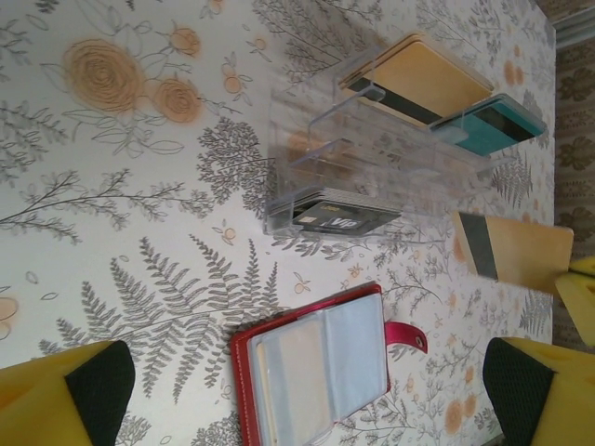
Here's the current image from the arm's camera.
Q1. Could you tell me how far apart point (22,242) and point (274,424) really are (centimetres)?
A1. about 19cm

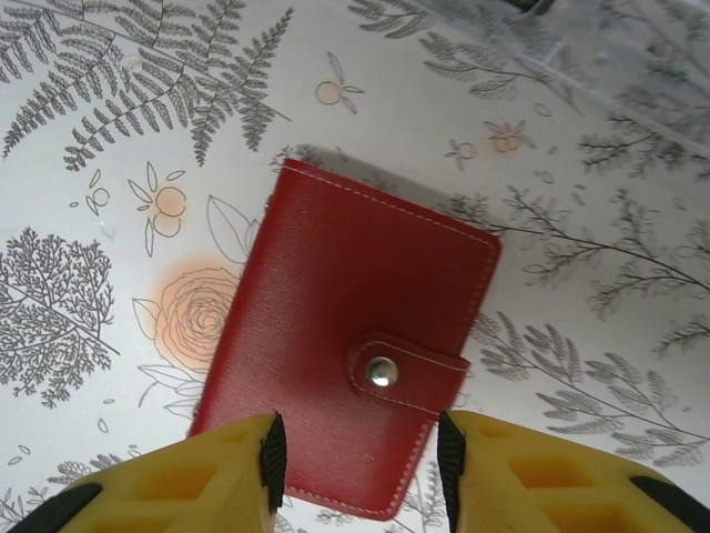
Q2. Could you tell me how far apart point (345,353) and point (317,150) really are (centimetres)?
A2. about 7cm

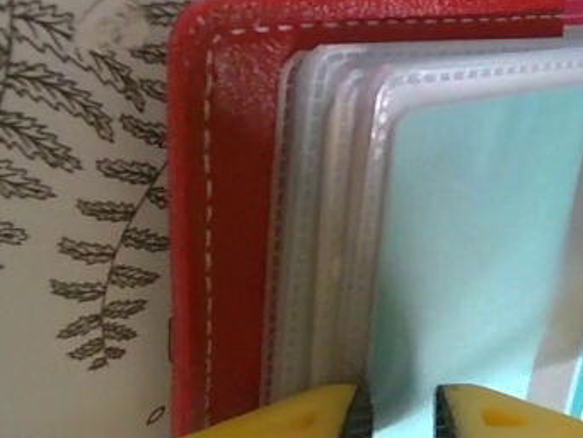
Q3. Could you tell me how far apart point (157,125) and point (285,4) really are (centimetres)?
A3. about 2cm

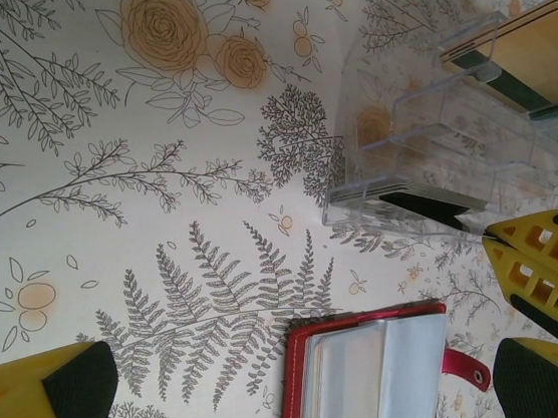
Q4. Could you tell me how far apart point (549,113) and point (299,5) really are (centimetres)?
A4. about 16cm

